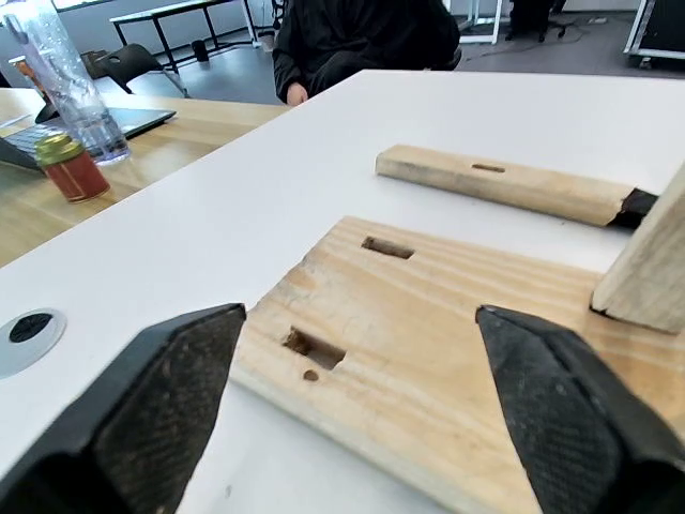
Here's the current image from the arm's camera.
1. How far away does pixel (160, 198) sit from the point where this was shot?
34.6 cm.
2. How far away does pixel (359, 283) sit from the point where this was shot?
18.2 cm.
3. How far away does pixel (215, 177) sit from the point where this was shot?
36.3 cm.
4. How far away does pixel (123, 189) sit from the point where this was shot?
39.1 cm.
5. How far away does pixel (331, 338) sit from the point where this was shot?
15.6 cm.
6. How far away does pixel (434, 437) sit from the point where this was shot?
12.0 cm.
